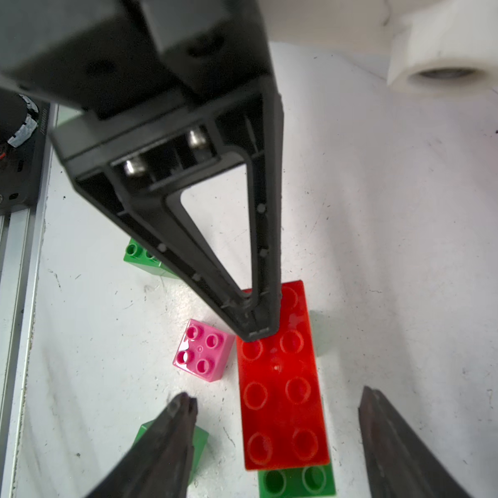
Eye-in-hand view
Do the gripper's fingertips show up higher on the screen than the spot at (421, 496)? Yes
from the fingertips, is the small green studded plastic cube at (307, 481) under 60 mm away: Yes
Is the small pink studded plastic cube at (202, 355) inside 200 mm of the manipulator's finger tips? Yes
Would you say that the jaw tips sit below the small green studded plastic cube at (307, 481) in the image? No
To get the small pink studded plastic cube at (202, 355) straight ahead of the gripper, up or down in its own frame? Down
